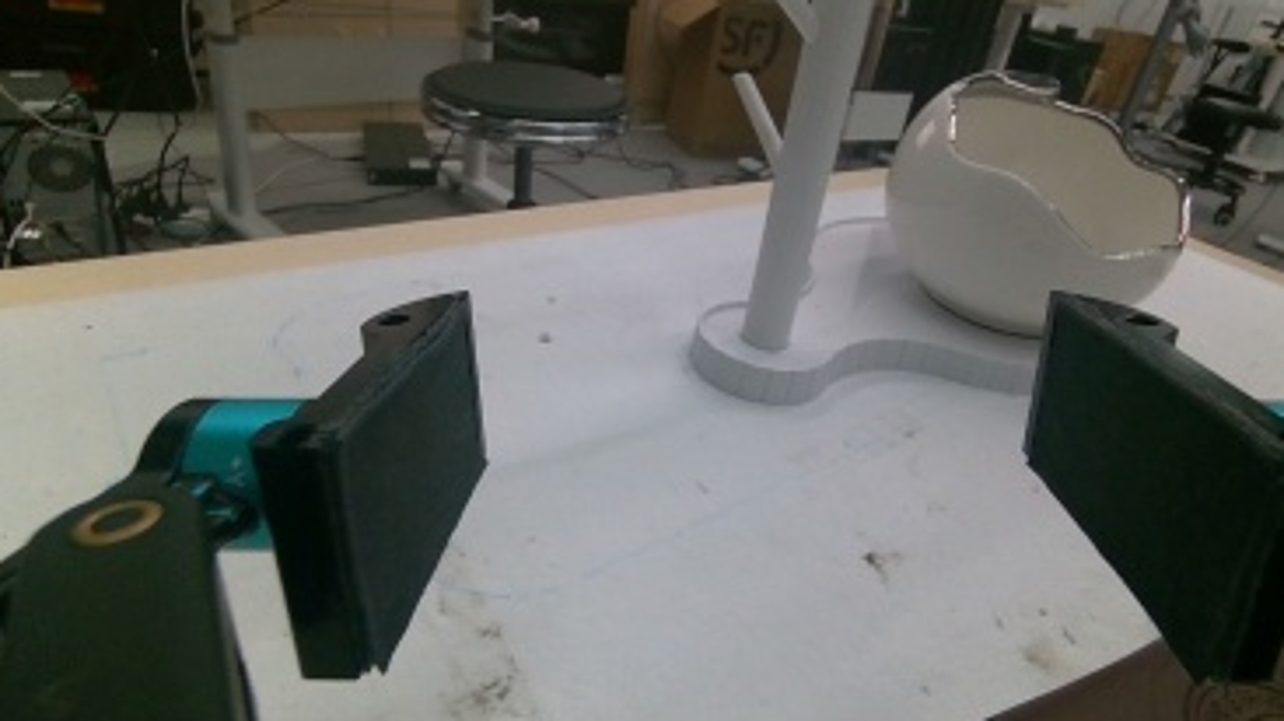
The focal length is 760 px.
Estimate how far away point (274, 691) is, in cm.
16.9
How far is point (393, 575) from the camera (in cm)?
7.9
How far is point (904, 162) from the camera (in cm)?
35.1
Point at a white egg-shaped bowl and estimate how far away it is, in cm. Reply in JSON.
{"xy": [1030, 215], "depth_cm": 30.7}
